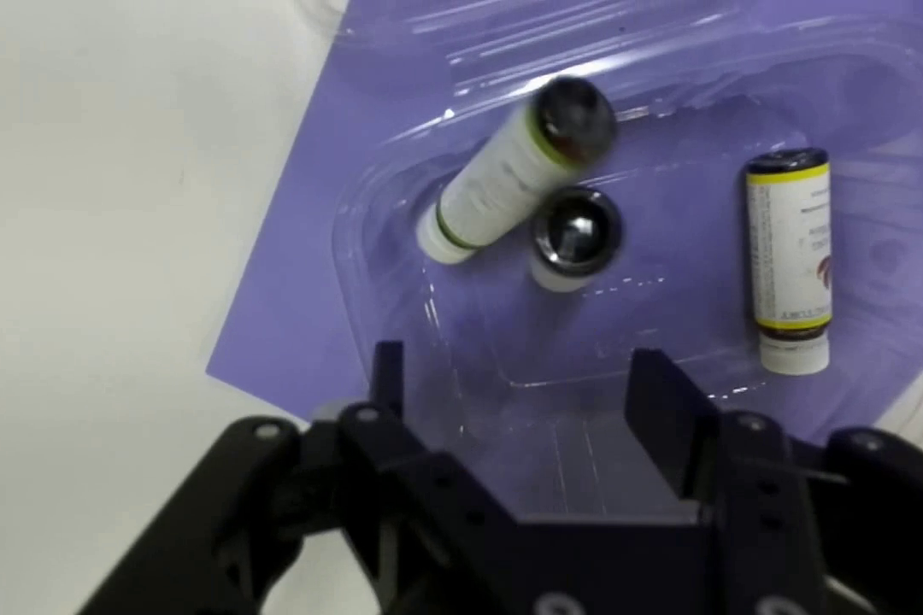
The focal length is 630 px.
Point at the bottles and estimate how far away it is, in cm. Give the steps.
Pixel: (791, 248)
Opposite edges: (786, 150), (796, 375)
Size in the image = sqrt((796 - 786)**2 + (375 - 150)**2) = 225 px
Physical size ~ 8.2 cm
Distance from the camera = focal length * physical size / size in the image = 630 * 8.2 / 225 = 23.0 cm
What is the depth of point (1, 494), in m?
0.352
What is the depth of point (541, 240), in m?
0.238
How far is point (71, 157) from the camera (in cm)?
27.4
